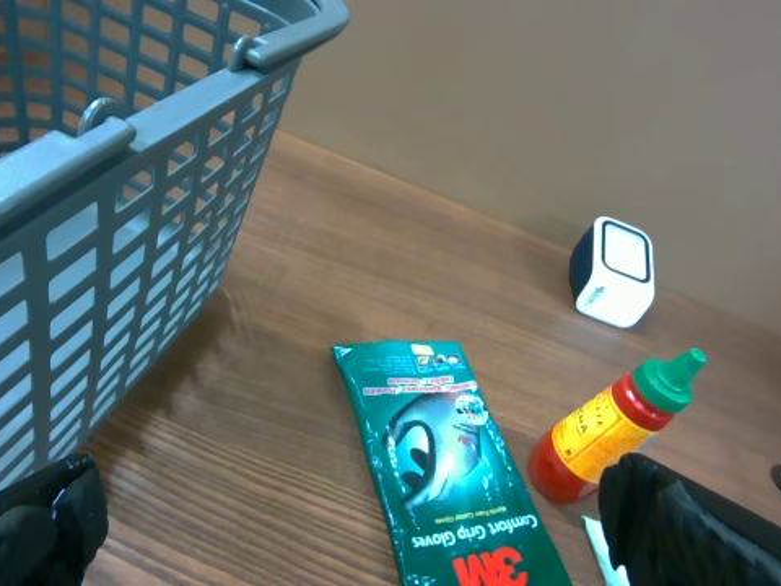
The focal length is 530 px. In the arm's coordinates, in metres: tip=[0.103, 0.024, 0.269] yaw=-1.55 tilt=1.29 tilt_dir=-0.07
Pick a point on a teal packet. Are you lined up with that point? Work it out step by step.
Teal packet: at (466, 528)
Spot straight below the gripper: below the image
Gap right in the image ≈ 0.175 m
Gap up in the image ≈ 0.124 m
Image right, in the arm's axes = (cos(yaw), sin(yaw)) = (cos(-1.55), sin(-1.55)) = (0.021, -1.000)
Image up, in the arm's axes = (-sin(yaw), cos(yaw)) = (1.000, 0.021)
Move = gap right * image right + gap up * image up = 0.175 * (0.021, -1.000) + 0.124 * (1.000, 0.021) = (0.128, -0.172) m
Target = tip + move = (0.103, 0.024) + (0.128, -0.172) = (0.231, -0.148) m
Length of the move = sqrt(0.128^2 + (-0.172)^2) = 0.214 m
Lined up (within 0.02 m)? 0.214 >= 0.02, so no
